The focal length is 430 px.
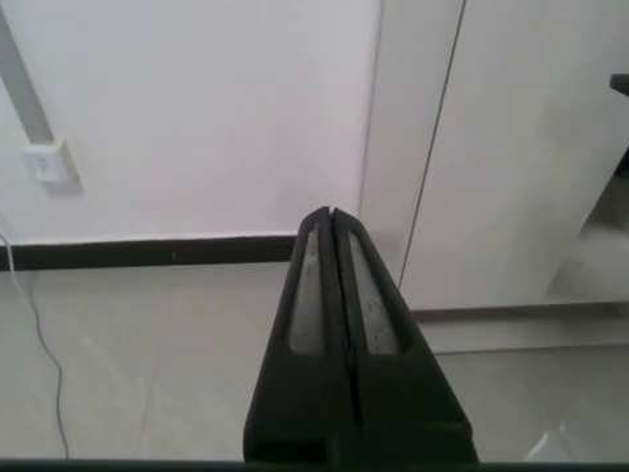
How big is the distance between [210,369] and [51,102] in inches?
18.74

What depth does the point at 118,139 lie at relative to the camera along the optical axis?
674mm

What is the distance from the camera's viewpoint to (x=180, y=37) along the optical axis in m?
0.594

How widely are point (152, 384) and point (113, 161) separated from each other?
0.367 metres

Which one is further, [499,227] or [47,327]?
[47,327]

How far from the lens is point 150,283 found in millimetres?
808

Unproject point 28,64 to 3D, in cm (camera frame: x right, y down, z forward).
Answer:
(-40.6, -24.2, 59.1)

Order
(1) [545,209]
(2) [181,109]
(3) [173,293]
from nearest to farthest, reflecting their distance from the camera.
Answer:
1. (1) [545,209]
2. (2) [181,109]
3. (3) [173,293]

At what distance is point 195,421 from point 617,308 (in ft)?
2.451

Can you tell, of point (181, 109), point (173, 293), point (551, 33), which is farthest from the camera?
point (173, 293)

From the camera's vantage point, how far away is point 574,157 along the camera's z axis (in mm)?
495

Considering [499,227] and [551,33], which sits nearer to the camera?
[551,33]

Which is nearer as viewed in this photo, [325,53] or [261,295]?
[325,53]

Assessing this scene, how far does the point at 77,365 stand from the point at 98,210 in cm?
26.6

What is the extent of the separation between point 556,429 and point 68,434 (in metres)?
0.717

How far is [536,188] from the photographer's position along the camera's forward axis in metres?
0.516

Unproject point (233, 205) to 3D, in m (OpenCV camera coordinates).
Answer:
(-0.147, -0.056, 0.777)

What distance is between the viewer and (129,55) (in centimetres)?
59.9

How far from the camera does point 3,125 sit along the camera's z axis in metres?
0.639

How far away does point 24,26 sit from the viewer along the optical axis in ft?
1.840

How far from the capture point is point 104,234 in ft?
2.567

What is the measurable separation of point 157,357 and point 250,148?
379mm

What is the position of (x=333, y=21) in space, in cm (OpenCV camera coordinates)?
(2.6, -30.0, 60.6)
